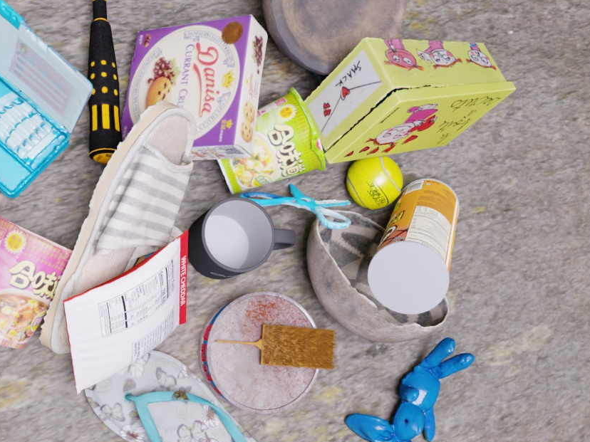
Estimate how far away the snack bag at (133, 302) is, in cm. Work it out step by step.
Edge pixels: (186, 232), (78, 392)
True span parallel to the image plane ≈ 18.8 cm
Apparent span = √((186 - 78)² + (392 - 232)²) = 193 px
Focal length ≈ 650 px
Depth = focal length × true span / apparent span = 650 × 18.8 / 193 = 63.3 cm
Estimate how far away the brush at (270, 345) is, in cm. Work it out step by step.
Edge pixels: (214, 341), (333, 349)
True span parallel to the image plane ≈ 12.6 cm
Apparent span = √((333 - 214)² + (349 - 341)²) = 119 px
Depth = focal length × true span / apparent span = 650 × 12.6 / 119 = 68.8 cm
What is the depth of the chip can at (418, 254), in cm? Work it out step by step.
Edge pixels: (423, 178), (405, 314)
True span parallel to the image plane ≈ 14.8 cm
Apparent span = √((423 - 405)² + (314 - 178)²) = 137 px
Depth = focal length × true span / apparent span = 650 × 14.8 / 137 = 70.2 cm
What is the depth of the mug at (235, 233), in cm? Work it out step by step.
Edge pixels: (190, 264), (269, 215)
True span parallel to the image plane ≈ 10.1 cm
Apparent span = √((269 - 190)² + (264 - 215)²) = 93 px
Depth = focal length × true span / apparent span = 650 × 10.1 / 93 = 70.6 cm
